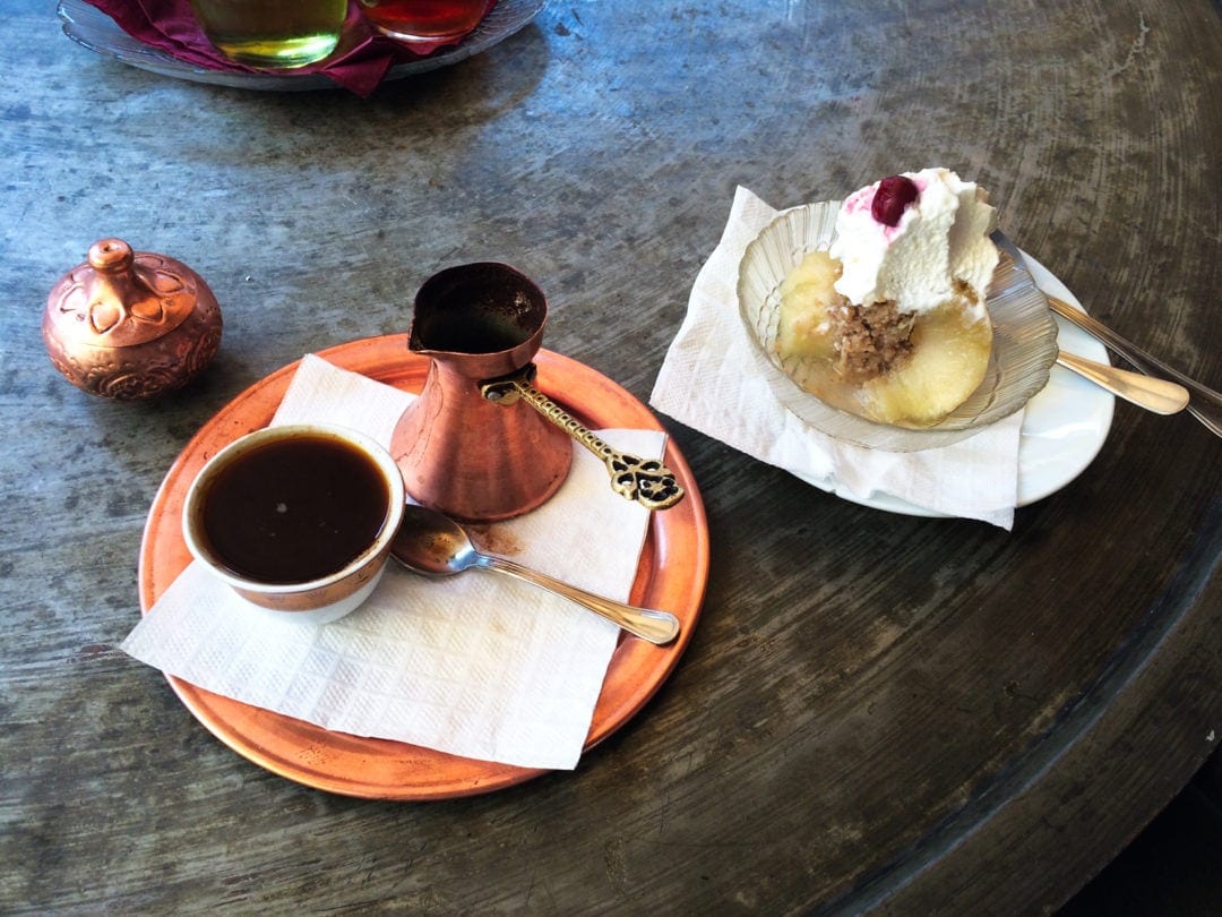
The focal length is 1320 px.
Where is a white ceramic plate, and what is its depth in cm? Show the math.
Position in the image: (1044, 421)
Edge pixels: (903, 514), (1106, 360)
Apparent size = sqrt((1106 - 903)**2 + (514 - 360)**2) = 255 px
Actual size ~ 10.1 cm
Depth = focal length * actual size / apparent size = 1320 * 10.1 / 255 = 52.3 cm
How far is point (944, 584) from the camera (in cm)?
51.7
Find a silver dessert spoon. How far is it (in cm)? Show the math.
Position in the image: (459, 555)
Edge pixels: (398, 531), (677, 633)
Apparent size = sqrt((677 - 398)**2 + (633 - 531)**2) = 297 px
Actual size ~ 11.0 cm
Depth = focal length * actual size / apparent size = 1320 * 11.0 / 297 = 48.9 cm
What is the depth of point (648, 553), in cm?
50.8
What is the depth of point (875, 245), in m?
0.533
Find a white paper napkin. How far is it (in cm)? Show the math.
Position in the image: (427, 627)
Edge pixels: (122, 645), (625, 598)
Apparent size = sqrt((625 - 122)**2 + (645 - 598)**2) = 505 px
Actual size ~ 18.0 cm
Depth = focal length * actual size / apparent size = 1320 * 18.0 / 505 = 47.0 cm
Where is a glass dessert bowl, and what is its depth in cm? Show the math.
Position in the image: (845, 396)
Edge pixels: (738, 303), (1047, 382)
Apparent size = sqrt((1047 - 738)**2 + (382 - 303)**2) = 319 px
Actual size ~ 13.4 cm
Depth = focal length * actual size / apparent size = 1320 * 13.4 / 319 = 55.4 cm
